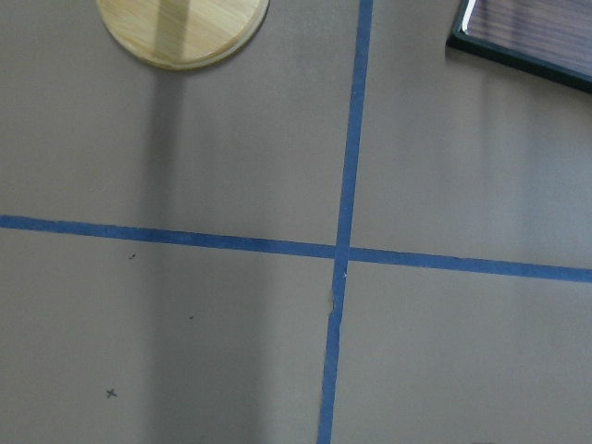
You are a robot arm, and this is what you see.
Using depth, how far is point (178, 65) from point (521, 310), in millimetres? About 315 millimetres
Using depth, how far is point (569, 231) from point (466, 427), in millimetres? About 166 millimetres
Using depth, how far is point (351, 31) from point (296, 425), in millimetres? About 300 millimetres
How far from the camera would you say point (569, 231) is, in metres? About 0.319 metres
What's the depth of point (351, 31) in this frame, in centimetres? About 32.3 centimetres
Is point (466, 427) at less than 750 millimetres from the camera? Yes
